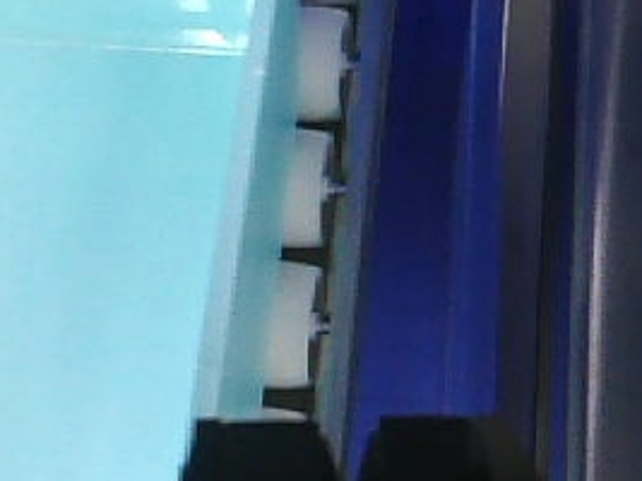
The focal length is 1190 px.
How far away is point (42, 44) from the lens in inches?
11.93

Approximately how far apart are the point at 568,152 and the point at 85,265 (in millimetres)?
121

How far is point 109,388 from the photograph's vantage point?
27.5 cm

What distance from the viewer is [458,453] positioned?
0.11m

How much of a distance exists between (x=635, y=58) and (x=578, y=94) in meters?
0.02

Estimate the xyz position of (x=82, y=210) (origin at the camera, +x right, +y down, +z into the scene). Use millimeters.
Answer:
(-58, -7, 290)

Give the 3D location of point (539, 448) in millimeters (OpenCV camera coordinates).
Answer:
(44, 42, 244)

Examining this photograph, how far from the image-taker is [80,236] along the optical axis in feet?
0.94

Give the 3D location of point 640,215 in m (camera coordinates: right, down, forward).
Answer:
(0.071, -0.006, 0.264)

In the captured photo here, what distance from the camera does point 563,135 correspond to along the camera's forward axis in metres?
0.30

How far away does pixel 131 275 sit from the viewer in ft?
0.94

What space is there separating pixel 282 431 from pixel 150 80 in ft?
0.68

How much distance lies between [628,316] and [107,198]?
127 mm

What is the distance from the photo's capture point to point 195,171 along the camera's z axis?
299mm

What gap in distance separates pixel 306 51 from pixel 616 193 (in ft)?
0.28

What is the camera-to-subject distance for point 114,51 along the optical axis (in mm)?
307

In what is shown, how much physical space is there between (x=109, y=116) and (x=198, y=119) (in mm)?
23

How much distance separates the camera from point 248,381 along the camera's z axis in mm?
237
